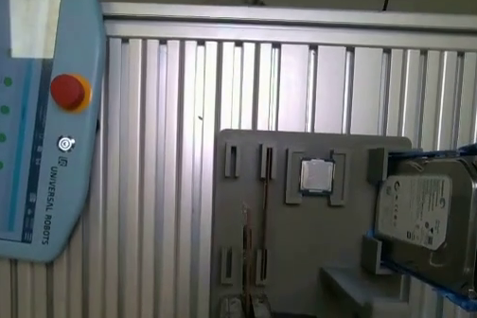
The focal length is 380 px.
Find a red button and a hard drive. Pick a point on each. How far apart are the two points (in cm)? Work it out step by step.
Red button: at (67, 89), depth ≈ 34.3 cm
Hard drive: at (437, 226), depth ≈ 28.9 cm
Offset across the image ≈ 33.4 cm
Depth offset = 34.3 - 28.9 = 5.4 cm
Straight-line distance = sqrt(offset across the image^2 + depth offset^2) = sqrt(33.4^2 + 5.4^2) = 33.8 cm
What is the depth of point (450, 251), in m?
0.275
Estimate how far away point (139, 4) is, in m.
0.384
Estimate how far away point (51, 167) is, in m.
0.368
